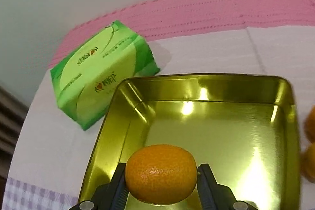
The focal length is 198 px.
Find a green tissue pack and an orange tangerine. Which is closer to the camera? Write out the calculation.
Green tissue pack: pixel (104, 73), depth: about 21.6 cm
Orange tangerine: pixel (161, 174), depth: about 9.8 cm
Comparison: 9.8 < 21.6
Closer to the camera: orange tangerine
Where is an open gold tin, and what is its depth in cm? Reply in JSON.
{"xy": [287, 124], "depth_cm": 15.5}
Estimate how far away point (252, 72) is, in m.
0.216
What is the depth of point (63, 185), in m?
0.226
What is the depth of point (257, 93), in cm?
17.9
